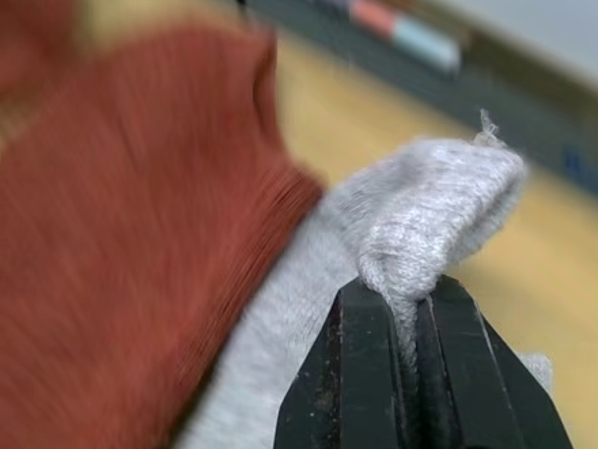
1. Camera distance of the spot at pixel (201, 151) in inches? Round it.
5 in
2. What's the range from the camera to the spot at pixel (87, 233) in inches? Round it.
5 in
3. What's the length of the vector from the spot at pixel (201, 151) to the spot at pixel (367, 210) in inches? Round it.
2 in
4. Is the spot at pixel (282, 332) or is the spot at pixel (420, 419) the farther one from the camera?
The spot at pixel (282, 332)
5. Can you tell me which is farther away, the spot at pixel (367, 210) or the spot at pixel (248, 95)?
The spot at pixel (248, 95)
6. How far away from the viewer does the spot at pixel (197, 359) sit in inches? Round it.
4 in
